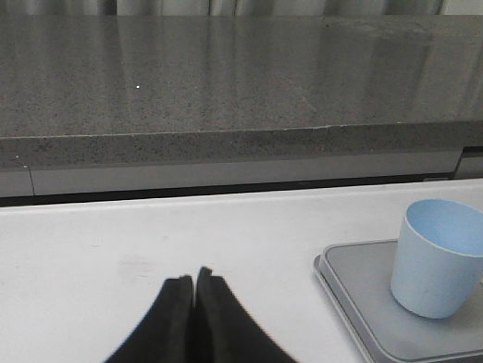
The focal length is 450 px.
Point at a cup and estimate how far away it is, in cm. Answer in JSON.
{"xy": [442, 250], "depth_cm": 33.8}
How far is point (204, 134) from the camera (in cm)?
55.6
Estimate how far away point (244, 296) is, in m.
0.462
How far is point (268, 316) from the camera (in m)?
0.440
